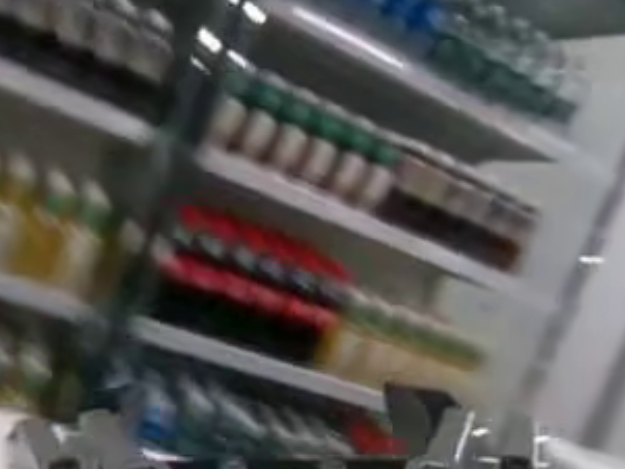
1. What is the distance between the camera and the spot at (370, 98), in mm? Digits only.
1746
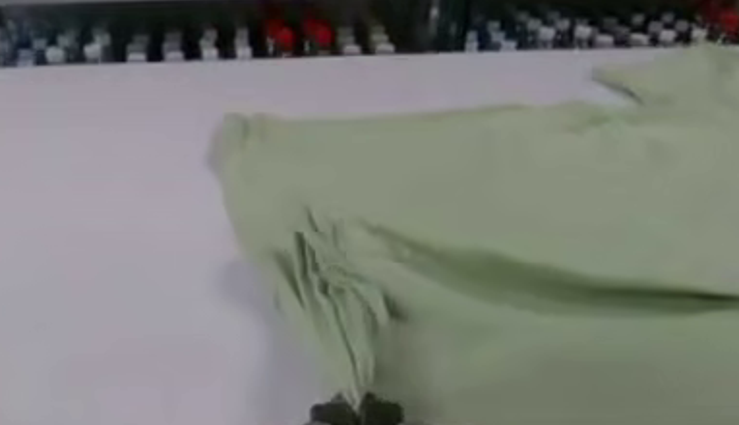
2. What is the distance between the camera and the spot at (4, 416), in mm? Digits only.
260
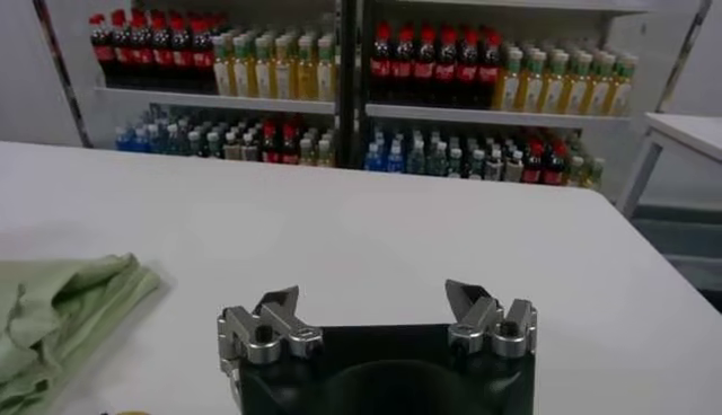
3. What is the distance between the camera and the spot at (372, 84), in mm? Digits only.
1273
